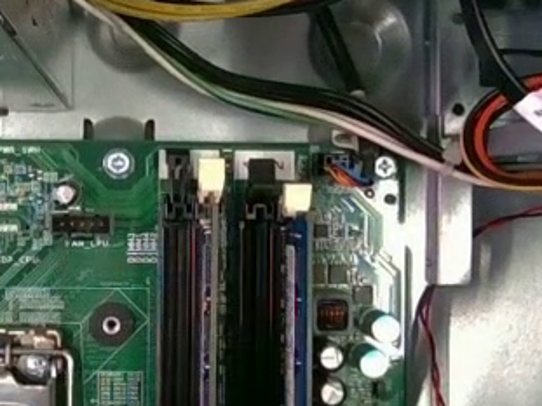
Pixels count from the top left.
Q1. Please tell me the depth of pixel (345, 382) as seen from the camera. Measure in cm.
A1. The scene depth at pixel (345, 382) is 18.9 centimeters.

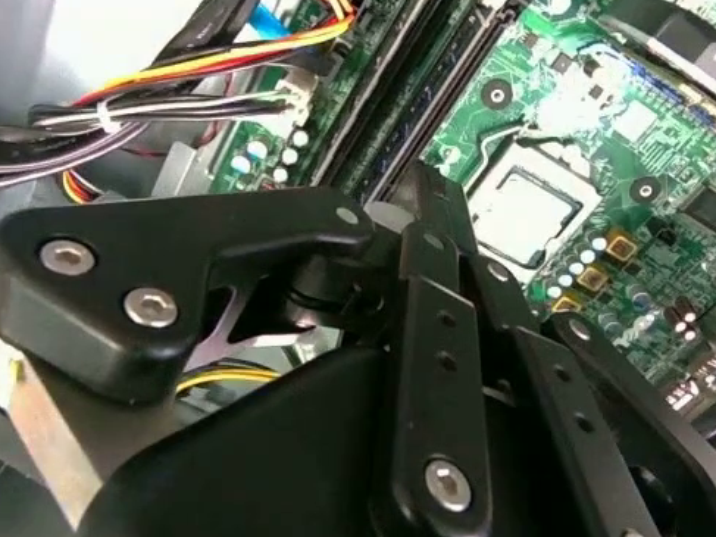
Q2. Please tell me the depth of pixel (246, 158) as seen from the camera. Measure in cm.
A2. The scene depth at pixel (246, 158) is 23.5 centimeters.

